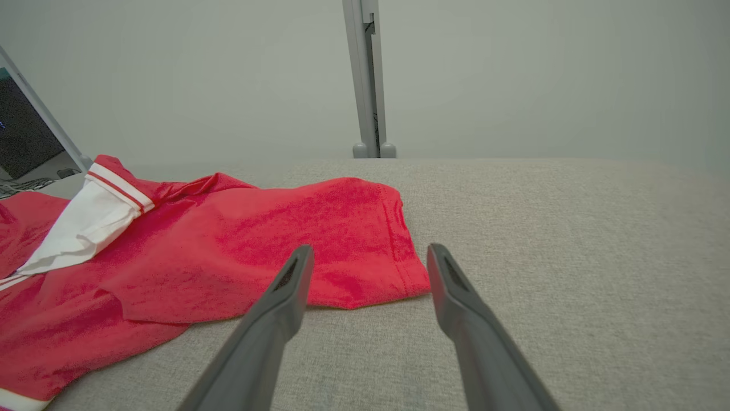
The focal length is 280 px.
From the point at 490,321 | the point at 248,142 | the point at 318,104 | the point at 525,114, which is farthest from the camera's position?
the point at 248,142

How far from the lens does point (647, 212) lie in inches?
9.85

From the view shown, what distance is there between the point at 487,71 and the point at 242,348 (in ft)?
2.141

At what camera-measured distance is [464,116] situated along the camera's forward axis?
61.6 centimetres

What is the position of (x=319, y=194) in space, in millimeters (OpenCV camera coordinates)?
(-38, -28, 228)

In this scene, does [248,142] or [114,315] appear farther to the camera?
[248,142]

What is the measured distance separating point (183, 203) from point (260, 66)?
478 millimetres

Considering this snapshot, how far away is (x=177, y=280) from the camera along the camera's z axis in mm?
187

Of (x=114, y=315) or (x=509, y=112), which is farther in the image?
(x=509, y=112)

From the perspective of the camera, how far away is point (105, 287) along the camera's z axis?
187 mm

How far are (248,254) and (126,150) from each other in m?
0.963

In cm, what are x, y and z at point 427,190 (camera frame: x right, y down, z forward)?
(6.7, -4.1, 30.4)

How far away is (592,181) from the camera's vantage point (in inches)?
11.72

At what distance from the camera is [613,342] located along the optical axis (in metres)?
0.165

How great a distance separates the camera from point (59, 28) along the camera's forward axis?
634 mm

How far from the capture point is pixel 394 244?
0.214m

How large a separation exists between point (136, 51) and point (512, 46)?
0.840m

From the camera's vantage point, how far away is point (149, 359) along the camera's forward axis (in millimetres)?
176

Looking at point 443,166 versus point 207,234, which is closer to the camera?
point 207,234

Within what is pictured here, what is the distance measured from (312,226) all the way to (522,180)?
23.6cm

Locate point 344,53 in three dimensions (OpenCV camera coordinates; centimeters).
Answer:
(-4.5, -36.5, 58.1)

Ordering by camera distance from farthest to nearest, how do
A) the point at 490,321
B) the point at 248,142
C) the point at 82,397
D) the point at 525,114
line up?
the point at 248,142, the point at 525,114, the point at 82,397, the point at 490,321

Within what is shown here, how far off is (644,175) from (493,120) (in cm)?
36.4
